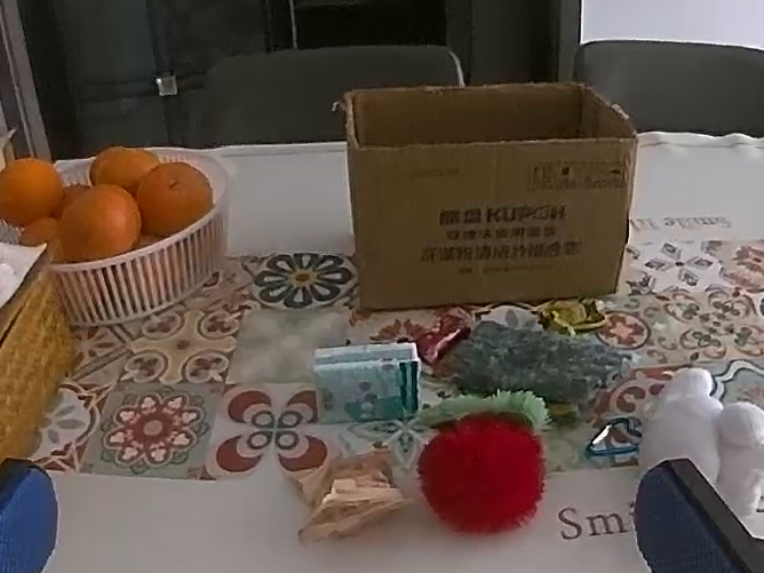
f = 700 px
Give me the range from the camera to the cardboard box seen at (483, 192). Looks like 54.4 cm.
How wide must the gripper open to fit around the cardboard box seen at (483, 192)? 23.0 cm, roughly.
